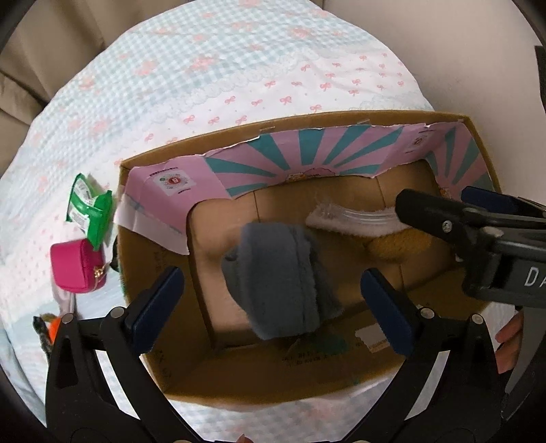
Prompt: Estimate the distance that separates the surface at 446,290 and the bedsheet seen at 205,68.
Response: roughly 41.6 cm

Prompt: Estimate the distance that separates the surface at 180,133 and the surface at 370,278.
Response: roughly 25.4 cm

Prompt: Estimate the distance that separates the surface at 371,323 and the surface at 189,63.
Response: roughly 41.4 cm

